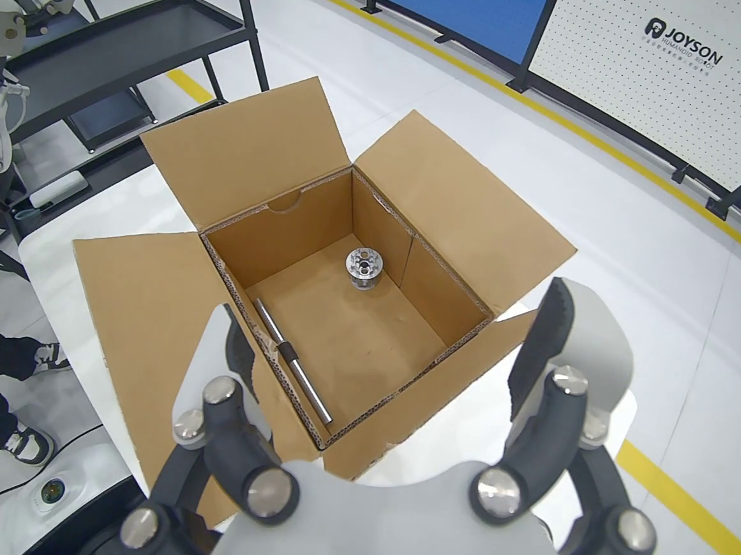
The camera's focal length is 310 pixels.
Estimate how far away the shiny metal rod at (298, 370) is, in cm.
47.9
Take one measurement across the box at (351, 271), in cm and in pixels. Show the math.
Physical span ≈ 44.9 cm
Opposite edges: (103, 350), (536, 213)
Span in the image = sqrt((536 - 103)^2 + (350 - 213)^2) = 454 px
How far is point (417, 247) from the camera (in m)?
0.422
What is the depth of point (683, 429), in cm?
106.2
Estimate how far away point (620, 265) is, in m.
1.412
